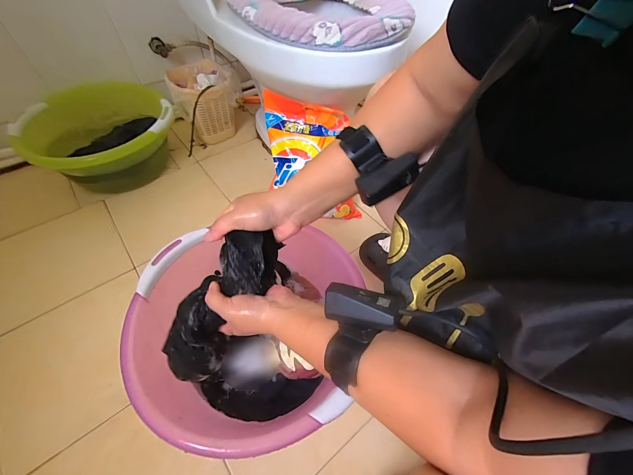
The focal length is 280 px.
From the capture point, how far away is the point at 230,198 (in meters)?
0.923

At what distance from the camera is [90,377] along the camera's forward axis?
576mm

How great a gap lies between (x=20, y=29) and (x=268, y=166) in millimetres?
800

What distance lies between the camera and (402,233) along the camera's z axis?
26.8cm

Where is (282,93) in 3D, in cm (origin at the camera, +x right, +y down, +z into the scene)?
(-8.5, -35.4, 69.4)

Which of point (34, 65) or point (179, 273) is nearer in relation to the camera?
point (179, 273)

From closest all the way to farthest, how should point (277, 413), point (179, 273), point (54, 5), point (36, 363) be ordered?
1. point (277, 413)
2. point (179, 273)
3. point (36, 363)
4. point (54, 5)

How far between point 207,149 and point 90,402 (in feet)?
2.674

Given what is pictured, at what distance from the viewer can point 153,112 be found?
40.66 inches

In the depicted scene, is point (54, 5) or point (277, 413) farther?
point (54, 5)

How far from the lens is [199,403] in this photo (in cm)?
48.2

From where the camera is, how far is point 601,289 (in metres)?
0.107

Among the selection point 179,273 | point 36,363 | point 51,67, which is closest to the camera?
point 179,273

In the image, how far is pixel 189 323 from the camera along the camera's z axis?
0.359 metres

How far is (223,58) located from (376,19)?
843 millimetres

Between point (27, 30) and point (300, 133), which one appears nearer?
point (300, 133)

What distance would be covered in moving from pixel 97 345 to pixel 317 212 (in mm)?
614

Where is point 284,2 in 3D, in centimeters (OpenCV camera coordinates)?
(-8.1, -59.4, 71.2)

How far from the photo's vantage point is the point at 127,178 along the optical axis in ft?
2.973

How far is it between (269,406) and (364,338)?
28.9 cm

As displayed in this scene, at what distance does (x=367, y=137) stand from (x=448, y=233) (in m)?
0.144

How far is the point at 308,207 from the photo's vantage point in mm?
337

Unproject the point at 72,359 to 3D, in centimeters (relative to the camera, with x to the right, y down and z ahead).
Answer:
(-52.5, 26.3, 60.6)
